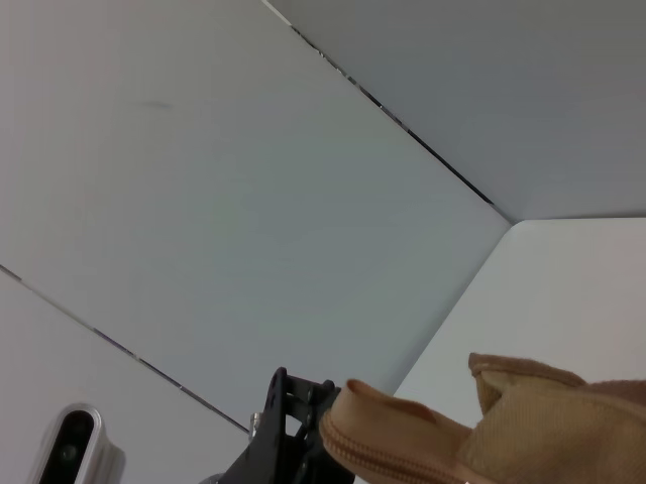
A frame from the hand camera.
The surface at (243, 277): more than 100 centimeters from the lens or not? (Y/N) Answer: N
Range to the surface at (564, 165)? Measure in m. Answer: 0.576 meters
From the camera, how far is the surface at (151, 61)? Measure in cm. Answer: 65.4 centimeters
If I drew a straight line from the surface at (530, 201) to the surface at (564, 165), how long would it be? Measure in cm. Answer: 11.2 centimeters
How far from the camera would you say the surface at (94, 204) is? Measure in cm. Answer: 64.8 centimeters
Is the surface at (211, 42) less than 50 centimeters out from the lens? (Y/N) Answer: N
